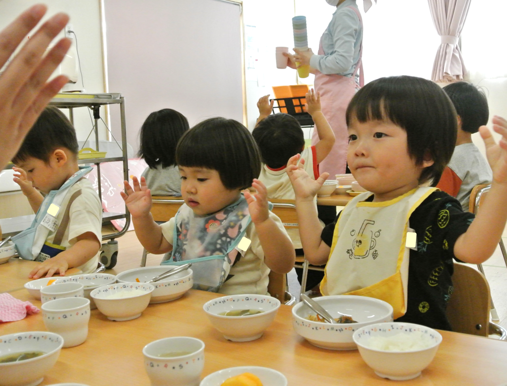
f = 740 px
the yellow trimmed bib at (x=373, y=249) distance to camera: 135 cm
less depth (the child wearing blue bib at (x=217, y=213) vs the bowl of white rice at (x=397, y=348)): the bowl of white rice
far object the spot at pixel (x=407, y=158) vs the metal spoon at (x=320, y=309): the spot at pixel (x=407, y=158)
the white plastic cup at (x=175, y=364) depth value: 89 cm
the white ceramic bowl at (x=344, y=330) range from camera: 99 cm
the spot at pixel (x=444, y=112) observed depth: 133 cm
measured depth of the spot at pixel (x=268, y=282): 157 cm
